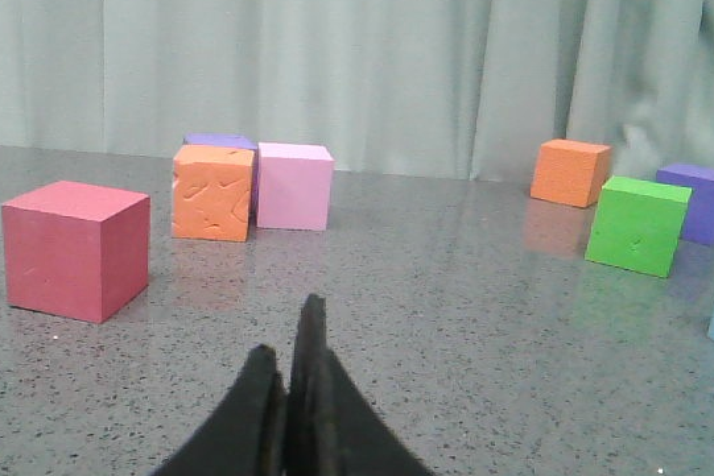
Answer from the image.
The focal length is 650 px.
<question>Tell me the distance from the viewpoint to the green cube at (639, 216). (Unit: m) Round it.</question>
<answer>Measured from the camera, the green cube at (639, 216) is 0.50m away.</answer>
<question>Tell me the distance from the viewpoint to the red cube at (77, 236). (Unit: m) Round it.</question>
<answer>Measured from the camera, the red cube at (77, 236) is 0.35m away.</answer>
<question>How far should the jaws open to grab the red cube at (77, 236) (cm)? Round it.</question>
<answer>Width-wise, the red cube at (77, 236) comes in at 8cm.</answer>
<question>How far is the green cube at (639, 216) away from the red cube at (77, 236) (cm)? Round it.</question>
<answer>Measured in 3D, the distance from the green cube at (639, 216) to the red cube at (77, 236) is 41cm.</answer>
